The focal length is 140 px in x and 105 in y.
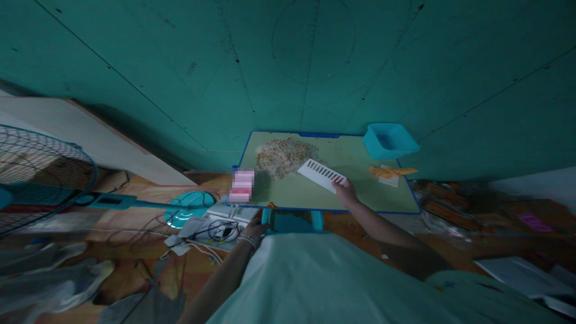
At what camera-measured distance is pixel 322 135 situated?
2.149ft

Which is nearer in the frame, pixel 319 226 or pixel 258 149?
pixel 319 226

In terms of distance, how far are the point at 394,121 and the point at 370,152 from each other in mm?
176

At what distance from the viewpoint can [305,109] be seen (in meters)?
0.549

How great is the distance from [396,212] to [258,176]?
0.474 m

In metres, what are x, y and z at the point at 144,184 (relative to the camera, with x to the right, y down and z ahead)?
(-1.244, 0.235, 1.183)

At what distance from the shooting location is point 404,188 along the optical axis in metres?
0.495

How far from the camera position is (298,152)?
557 mm

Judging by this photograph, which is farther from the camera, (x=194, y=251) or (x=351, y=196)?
(x=194, y=251)

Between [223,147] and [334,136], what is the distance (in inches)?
25.29

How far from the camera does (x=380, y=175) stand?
1.700ft

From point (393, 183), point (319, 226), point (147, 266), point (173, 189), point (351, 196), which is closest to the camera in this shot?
point (351, 196)

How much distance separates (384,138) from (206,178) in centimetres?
133.8

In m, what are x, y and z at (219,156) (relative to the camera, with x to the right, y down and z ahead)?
(-0.521, -0.055, 0.988)

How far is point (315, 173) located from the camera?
46.8 centimetres

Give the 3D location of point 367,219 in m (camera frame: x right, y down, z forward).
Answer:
(0.174, 0.179, 0.335)

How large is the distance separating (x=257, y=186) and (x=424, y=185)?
1372mm

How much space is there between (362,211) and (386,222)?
0.053 m

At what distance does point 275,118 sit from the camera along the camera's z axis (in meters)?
0.604

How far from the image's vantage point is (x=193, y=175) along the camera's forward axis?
1238mm

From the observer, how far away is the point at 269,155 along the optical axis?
1.800 feet

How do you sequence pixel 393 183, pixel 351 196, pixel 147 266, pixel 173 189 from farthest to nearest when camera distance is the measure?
pixel 173 189
pixel 147 266
pixel 393 183
pixel 351 196

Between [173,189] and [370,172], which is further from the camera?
[173,189]
